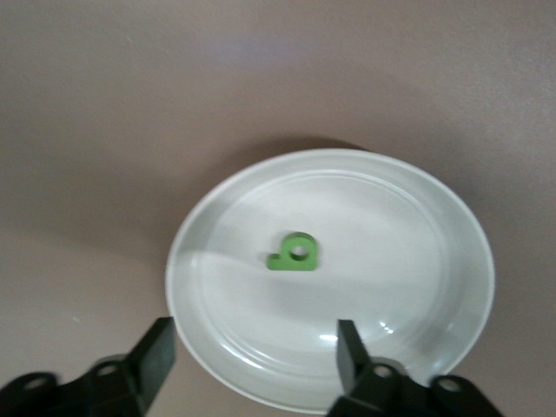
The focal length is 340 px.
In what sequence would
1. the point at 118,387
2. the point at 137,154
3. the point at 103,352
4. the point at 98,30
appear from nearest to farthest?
1. the point at 118,387
2. the point at 98,30
3. the point at 137,154
4. the point at 103,352

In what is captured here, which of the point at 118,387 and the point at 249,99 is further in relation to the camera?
the point at 249,99

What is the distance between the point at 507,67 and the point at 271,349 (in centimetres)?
23.0

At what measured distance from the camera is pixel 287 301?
232 mm

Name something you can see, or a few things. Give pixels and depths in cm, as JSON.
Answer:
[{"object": "beige plate", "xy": [451, 218], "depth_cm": 18.7}]

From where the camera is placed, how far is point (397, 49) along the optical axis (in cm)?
17.2

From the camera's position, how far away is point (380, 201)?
0.196m

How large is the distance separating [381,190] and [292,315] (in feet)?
0.356

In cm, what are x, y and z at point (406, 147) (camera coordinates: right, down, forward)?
(7.2, -3.6, 19.1)

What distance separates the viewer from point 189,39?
175 millimetres

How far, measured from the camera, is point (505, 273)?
0.723 feet

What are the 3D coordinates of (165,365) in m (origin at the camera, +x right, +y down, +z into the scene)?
(-0.049, 0.066, 0.143)

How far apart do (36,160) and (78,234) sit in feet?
0.177

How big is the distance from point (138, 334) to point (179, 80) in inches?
7.57

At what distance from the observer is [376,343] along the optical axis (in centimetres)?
24.1

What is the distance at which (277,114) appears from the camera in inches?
7.38

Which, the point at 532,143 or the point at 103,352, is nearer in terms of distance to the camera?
the point at 532,143

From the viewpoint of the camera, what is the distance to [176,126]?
0.193 meters
